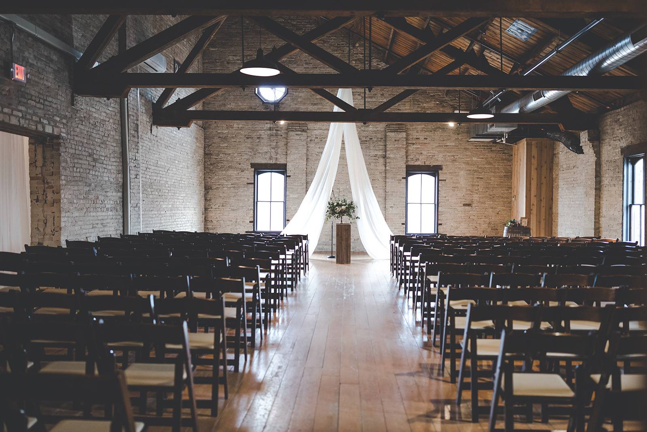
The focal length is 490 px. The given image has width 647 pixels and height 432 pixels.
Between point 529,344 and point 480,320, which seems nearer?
point 529,344

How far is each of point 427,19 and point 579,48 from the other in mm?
3713

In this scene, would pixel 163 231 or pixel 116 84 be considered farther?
pixel 163 231

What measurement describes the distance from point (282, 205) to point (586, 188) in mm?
9048

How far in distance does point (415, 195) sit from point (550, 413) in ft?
44.3

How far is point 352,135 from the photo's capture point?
43.6 feet

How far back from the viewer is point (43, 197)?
27.6 ft

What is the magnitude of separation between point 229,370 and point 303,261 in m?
6.61

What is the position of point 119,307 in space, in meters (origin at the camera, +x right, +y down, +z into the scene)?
(-1.31, 0.59, 3.14)

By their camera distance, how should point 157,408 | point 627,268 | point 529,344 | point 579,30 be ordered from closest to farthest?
point 529,344, point 157,408, point 627,268, point 579,30

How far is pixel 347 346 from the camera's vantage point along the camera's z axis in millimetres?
5098

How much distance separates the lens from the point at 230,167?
53.7 ft

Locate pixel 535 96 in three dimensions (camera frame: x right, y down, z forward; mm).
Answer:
(4517, -2527, 10375)

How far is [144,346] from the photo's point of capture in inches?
128

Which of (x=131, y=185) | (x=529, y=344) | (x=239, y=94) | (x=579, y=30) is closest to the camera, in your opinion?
(x=529, y=344)

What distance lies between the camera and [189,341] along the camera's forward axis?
11.3 ft

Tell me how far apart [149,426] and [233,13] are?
478 centimetres

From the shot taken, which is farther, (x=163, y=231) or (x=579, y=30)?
(x=163, y=231)

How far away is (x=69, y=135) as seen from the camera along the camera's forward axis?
8.62 meters

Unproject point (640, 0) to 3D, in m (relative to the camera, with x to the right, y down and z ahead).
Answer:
(0.69, -0.47, 1.06)

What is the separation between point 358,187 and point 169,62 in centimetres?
619

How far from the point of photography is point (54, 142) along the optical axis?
8.35m

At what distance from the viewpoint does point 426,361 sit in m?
4.64
